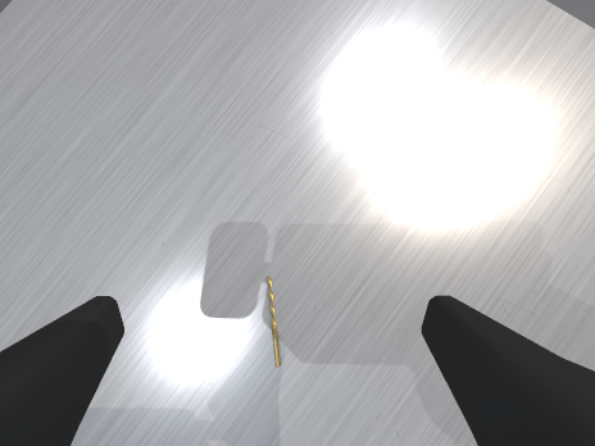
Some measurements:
| Euclidean distance the surface at (464, 50) to the surface at (562, 49) | 6.0 cm |
| Euclidean distance the surface at (336, 68) to the surface at (142, 277) | 18.3 cm |
| Euclidean distance the surface at (586, 85) to the surface at (458, 201) | 11.1 cm |
| range to the surface at (586, 85) | 20.5 cm |
| depth difference (the surface at (562, 49) farther than the surface at (142, 277)) | 3.6 cm |
| the surface at (336, 68) camera range | 19.5 cm |
